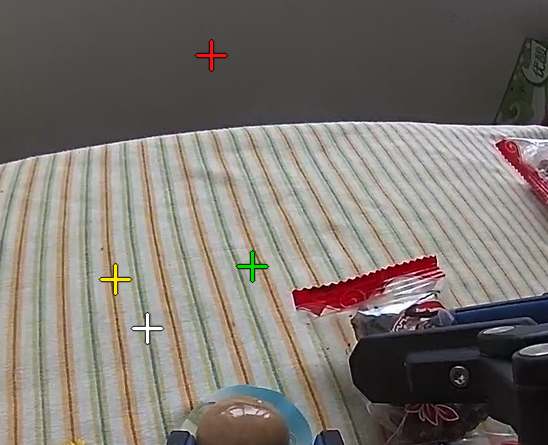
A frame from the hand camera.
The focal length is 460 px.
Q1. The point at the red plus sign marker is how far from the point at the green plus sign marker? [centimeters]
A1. 53.1

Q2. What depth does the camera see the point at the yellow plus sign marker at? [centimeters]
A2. 16.0

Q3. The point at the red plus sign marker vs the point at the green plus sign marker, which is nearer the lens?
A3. point at the green plus sign marker

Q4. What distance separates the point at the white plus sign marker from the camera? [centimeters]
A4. 14.5

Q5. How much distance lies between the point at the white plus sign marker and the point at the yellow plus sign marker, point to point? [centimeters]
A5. 2.6

